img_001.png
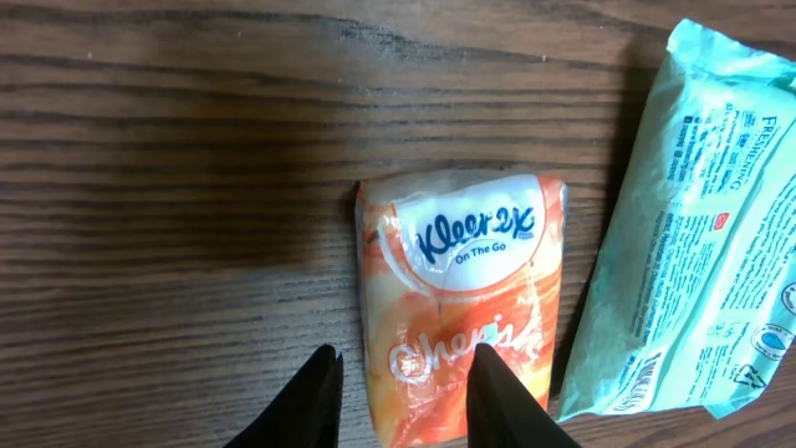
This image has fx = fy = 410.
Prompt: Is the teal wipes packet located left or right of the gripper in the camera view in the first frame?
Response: right

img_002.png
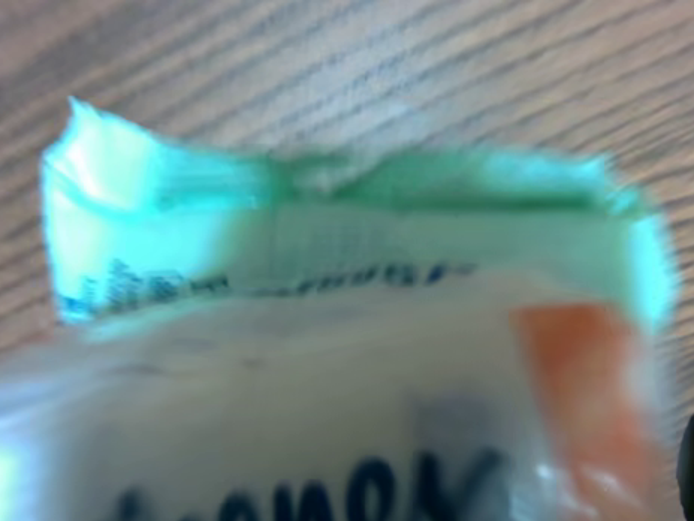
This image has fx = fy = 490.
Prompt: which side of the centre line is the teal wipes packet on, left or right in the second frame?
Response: left

